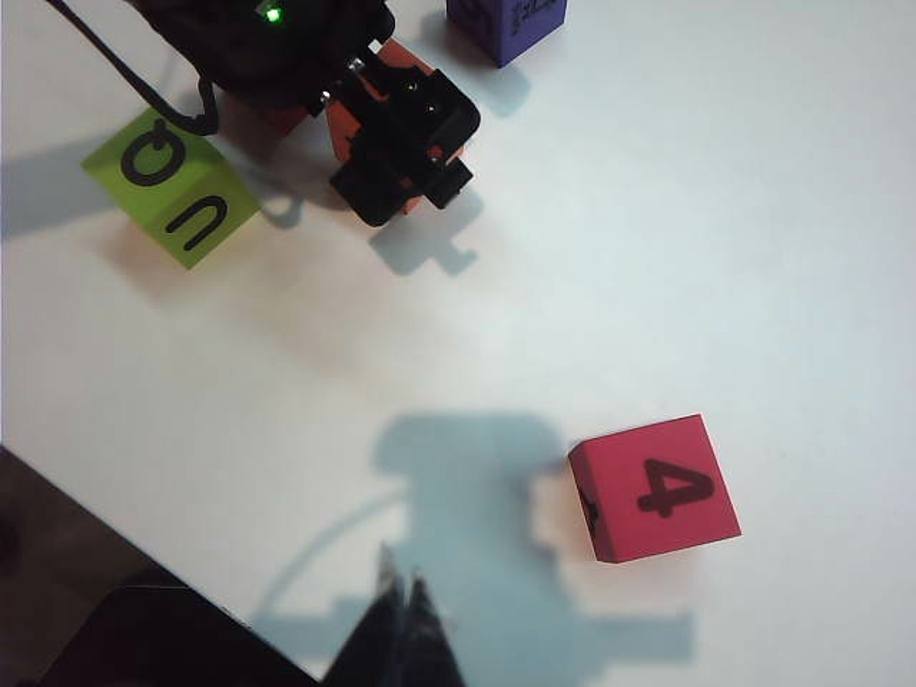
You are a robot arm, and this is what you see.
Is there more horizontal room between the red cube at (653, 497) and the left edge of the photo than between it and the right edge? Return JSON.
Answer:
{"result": "yes"}
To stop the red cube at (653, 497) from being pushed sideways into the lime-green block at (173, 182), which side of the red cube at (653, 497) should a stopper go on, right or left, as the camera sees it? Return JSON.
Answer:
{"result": "left"}
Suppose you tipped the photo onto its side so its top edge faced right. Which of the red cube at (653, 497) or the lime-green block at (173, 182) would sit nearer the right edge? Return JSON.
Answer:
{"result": "the lime-green block"}
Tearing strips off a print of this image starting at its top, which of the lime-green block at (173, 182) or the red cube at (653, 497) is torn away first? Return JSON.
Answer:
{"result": "the lime-green block"}
